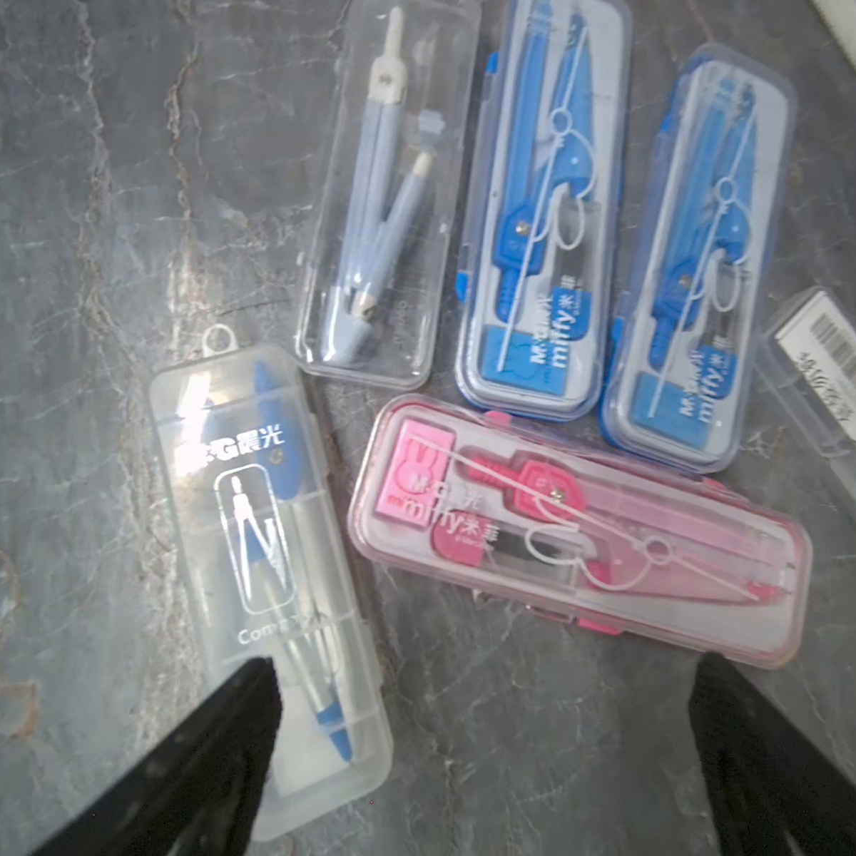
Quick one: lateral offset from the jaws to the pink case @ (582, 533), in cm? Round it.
My estimate is 3cm right.
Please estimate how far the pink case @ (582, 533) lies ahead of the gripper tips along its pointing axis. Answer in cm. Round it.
Roughly 6cm.
